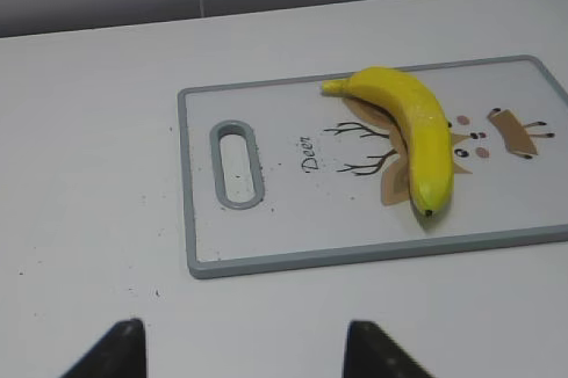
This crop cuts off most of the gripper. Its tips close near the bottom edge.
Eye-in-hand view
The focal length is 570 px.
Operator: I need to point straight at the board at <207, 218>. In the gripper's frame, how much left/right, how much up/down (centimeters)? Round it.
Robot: 3 centimeters to the left; 9 centimeters down
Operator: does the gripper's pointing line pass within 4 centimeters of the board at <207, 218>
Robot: no
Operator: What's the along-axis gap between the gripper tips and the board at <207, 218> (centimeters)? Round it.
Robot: 31 centimeters
